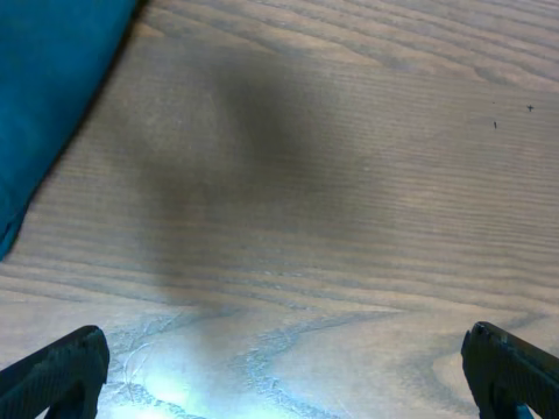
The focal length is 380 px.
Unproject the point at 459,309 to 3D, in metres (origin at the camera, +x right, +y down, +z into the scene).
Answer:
(0.125, 0.069, 0.259)

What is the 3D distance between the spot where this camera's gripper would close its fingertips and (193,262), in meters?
0.153

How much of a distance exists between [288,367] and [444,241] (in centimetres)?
13.9

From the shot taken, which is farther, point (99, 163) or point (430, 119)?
point (430, 119)

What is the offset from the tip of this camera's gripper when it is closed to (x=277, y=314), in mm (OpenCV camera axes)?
(-2, 33, 145)

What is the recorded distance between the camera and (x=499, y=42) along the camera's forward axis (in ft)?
1.005

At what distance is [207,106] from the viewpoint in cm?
25.8

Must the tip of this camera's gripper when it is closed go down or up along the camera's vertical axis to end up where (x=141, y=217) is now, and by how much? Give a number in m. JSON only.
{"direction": "up", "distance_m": 0.029}

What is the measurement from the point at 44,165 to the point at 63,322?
0.091m

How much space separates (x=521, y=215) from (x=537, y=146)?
6.1 cm

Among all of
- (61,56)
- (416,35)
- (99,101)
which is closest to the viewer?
(61,56)

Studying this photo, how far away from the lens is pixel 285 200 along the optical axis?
0.834ft

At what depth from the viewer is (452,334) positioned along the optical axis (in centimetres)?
25.5

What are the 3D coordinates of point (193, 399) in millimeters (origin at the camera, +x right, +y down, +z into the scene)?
(-51, 113, 223)

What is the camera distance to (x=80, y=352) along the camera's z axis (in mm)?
85

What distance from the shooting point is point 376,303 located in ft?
0.823

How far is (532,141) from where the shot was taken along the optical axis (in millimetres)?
294

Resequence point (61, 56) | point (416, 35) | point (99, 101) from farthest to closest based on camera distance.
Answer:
point (416, 35)
point (99, 101)
point (61, 56)

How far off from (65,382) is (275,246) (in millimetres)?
174

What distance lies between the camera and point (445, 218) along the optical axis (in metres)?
0.270

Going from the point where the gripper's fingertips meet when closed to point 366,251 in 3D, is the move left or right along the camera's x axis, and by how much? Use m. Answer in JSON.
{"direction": "right", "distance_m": 0.058}

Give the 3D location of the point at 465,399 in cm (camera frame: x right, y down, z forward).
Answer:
(12.4, 12.7, 24.8)

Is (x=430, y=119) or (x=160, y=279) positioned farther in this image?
(x=430, y=119)

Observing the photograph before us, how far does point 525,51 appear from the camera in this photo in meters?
0.309

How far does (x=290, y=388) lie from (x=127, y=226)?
5.60 inches

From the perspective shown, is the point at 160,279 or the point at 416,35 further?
the point at 416,35
